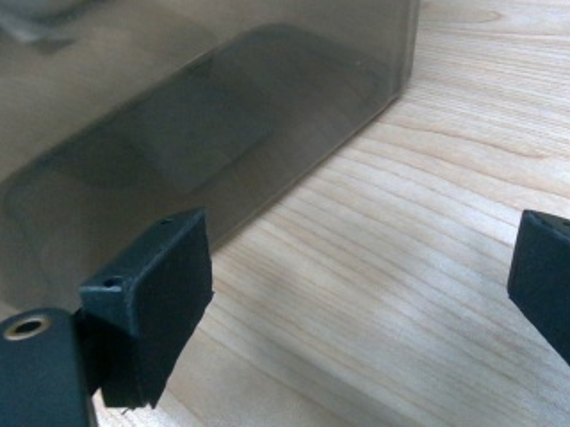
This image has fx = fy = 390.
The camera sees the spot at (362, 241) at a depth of 14 cm.
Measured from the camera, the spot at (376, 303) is 12 cm away.
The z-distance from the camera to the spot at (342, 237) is 14 cm.
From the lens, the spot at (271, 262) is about 14 cm away.
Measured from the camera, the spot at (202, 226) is 9 cm away.
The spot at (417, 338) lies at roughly 11 cm from the camera.
